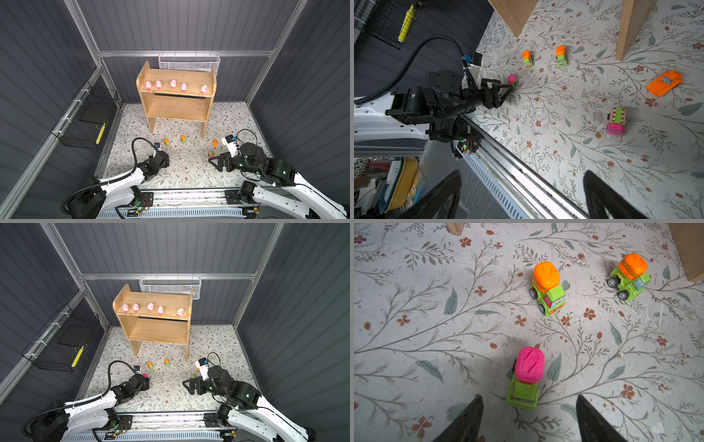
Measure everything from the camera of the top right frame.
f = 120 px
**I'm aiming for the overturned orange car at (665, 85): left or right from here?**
right

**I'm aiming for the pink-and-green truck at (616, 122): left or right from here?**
right

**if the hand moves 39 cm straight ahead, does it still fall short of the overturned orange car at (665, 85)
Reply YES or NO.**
NO

